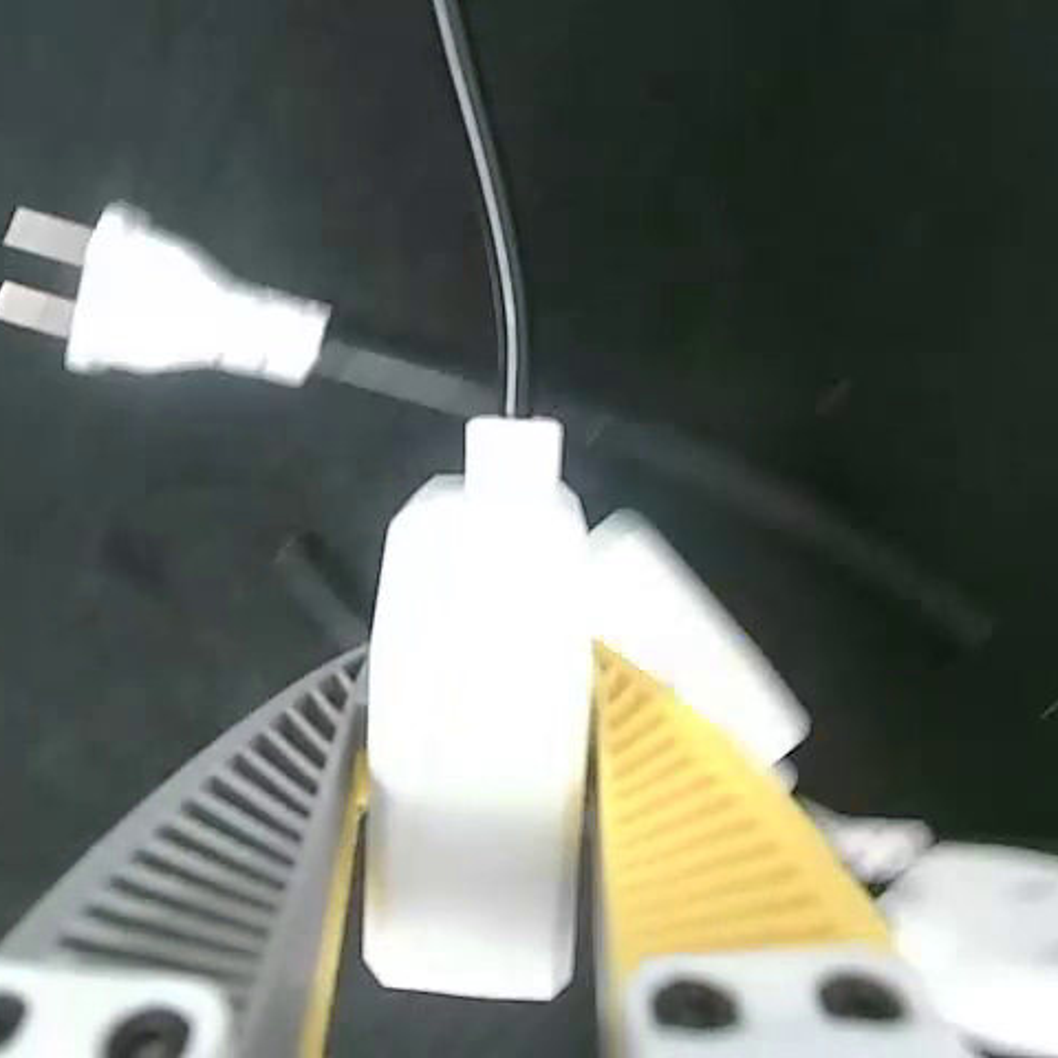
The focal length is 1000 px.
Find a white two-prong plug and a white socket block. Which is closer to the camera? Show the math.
White two-prong plug: pixel (170, 325), depth ≈ 16.6 cm
White socket block: pixel (472, 730), depth ≈ 11.5 cm
Compare the depths: 11.5 < 16.6
Answer: white socket block
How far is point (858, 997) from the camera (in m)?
0.077
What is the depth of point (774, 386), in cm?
17.2
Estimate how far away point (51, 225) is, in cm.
16.9
